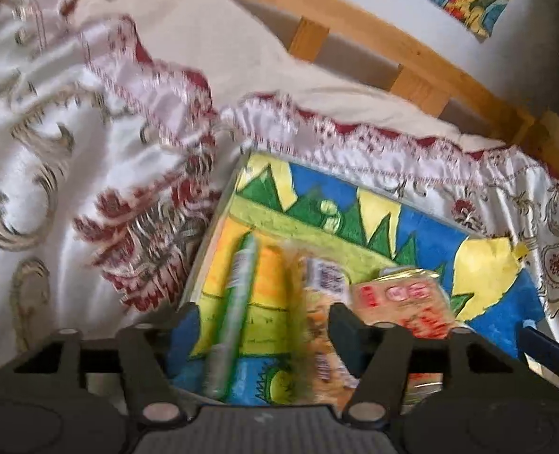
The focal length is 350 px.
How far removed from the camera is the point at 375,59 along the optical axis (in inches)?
20.52

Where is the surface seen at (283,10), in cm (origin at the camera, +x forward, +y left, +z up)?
(45.7, -0.9, 32.7)

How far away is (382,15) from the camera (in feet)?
1.693

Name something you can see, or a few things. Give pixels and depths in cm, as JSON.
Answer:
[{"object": "patterned satin bedspread", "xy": [1, 181], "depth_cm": 15.9}, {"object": "slim green stick-shaped snack packet", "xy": [233, 313], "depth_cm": 21.5}]

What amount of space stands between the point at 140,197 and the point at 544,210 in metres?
0.570

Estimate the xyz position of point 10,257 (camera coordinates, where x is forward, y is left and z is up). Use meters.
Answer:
(0.144, 0.141, -0.016)

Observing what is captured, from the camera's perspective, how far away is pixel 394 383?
6.9 centimetres

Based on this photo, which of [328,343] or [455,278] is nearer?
[328,343]

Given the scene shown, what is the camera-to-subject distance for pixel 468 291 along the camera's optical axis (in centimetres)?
33.9

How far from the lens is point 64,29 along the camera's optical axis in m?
0.276

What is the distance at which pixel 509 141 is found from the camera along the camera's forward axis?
62.9 cm

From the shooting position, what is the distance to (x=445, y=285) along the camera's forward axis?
1.098 ft

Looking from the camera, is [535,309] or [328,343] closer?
[328,343]

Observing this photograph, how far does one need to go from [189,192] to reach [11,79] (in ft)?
0.634

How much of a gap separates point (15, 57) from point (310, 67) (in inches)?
15.48

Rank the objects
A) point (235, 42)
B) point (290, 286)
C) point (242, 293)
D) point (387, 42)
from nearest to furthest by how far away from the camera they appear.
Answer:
point (242, 293) < point (290, 286) < point (235, 42) < point (387, 42)

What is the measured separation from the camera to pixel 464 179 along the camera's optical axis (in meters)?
0.485

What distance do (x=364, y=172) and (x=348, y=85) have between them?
0.148 metres
